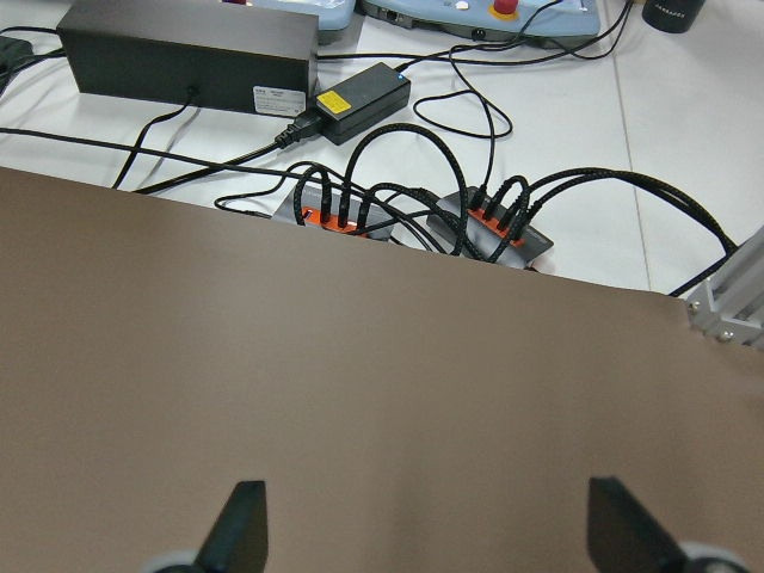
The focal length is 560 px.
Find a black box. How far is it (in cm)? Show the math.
Location: (190, 55)
Endpoints: (59, 35), (315, 67)
Size in pixels = sqrt((315 - 59)^2 + (67 - 35)^2) = 258 px
Real size: about 22.0 cm
Distance = focal length * real size / size in pixels = 560 * 22.0 / 258 = 47.8 cm
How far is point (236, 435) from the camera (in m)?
0.29
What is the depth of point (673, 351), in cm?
36.0
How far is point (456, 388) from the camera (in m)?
0.32
